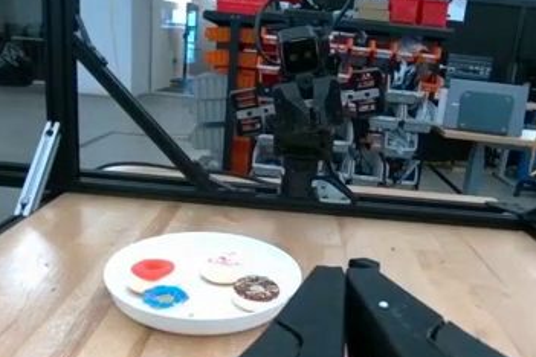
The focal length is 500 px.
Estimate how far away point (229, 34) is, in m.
2.537
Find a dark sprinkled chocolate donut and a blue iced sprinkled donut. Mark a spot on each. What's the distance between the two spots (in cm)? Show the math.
Dark sprinkled chocolate donut: at (255, 287), depth ~ 48.0 cm
Blue iced sprinkled donut: at (164, 296), depth ~ 44.7 cm
Offset across the image ~ 8.0 cm
Depth offset = 48.0 - 44.7 = 3.3 cm
Straight-line distance = sqrt(offset across the image**2 + depth offset**2) = sqrt(8.0**2 + 3.3**2) = 8.7 cm
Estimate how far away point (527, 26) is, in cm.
362.5
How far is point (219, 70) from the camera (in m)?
2.674
